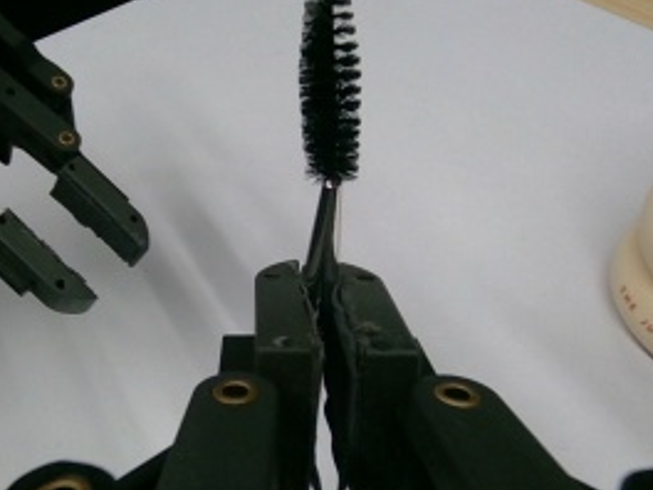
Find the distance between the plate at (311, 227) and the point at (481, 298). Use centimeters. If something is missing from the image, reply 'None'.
None
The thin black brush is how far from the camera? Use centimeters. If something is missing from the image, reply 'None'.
9.1 centimetres.
